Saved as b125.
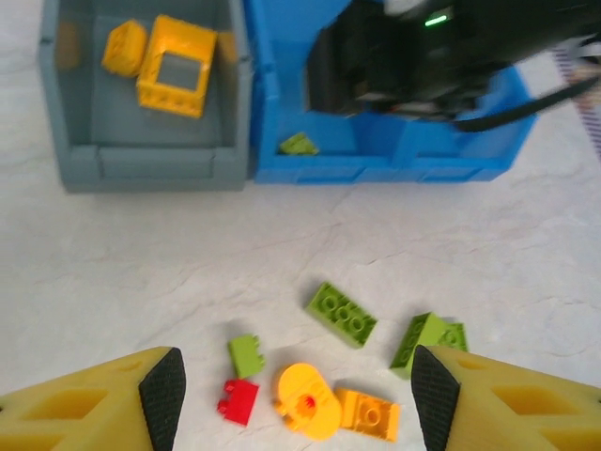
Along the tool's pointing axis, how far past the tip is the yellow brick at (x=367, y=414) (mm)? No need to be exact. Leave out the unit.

151

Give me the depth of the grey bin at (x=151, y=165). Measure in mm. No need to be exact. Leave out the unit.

311

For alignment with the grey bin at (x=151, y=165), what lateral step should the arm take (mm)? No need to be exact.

left: 122

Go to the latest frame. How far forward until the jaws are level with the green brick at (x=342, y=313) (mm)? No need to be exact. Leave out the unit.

213

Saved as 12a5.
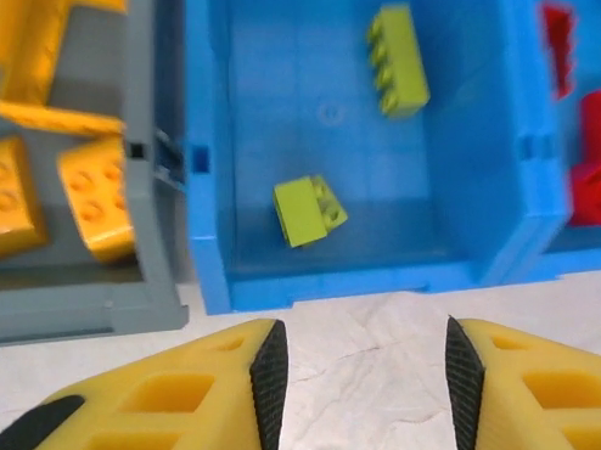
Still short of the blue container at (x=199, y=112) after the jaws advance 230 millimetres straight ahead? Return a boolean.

false

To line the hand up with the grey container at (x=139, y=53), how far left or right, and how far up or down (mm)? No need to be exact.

left: 86; up: 31

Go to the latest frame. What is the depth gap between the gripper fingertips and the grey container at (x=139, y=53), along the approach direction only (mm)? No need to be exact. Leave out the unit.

115

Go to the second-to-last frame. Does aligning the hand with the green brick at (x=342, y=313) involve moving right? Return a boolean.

true

